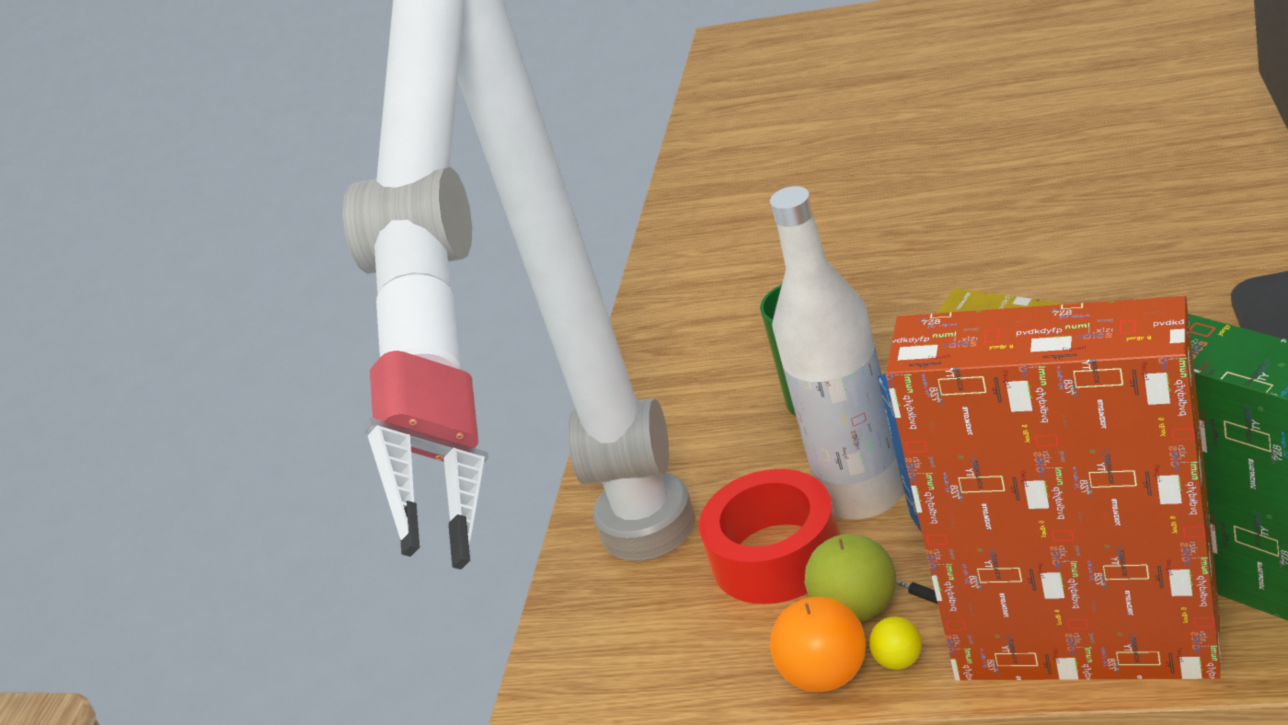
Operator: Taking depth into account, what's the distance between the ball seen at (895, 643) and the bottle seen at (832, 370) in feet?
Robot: ~0.7 feet.
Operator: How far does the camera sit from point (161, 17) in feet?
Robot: ~17.4 feet.
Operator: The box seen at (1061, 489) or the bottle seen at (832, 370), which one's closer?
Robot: The box.
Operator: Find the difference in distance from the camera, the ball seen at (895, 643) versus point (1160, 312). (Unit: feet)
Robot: ~0.6 feet.
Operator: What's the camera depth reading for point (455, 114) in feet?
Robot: ~14.4 feet.
